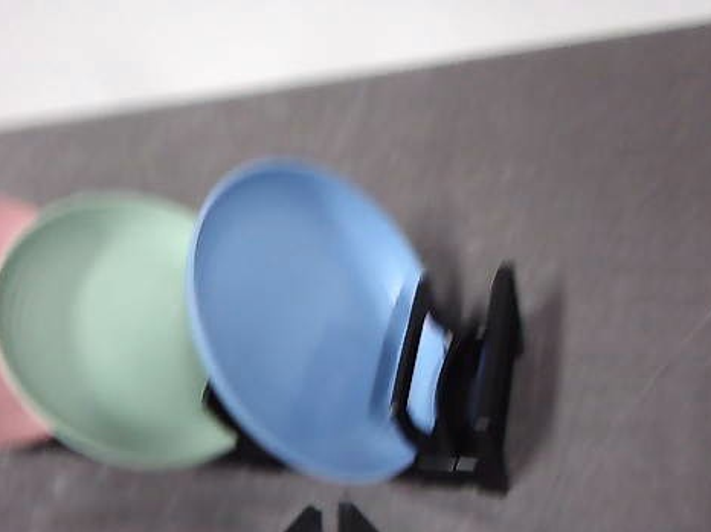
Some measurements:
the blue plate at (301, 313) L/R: Left
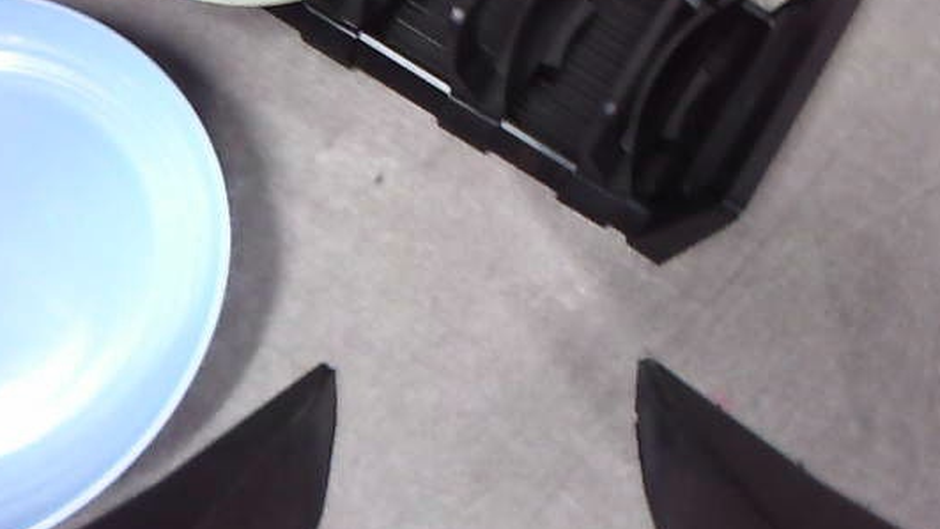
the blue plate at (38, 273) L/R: Left
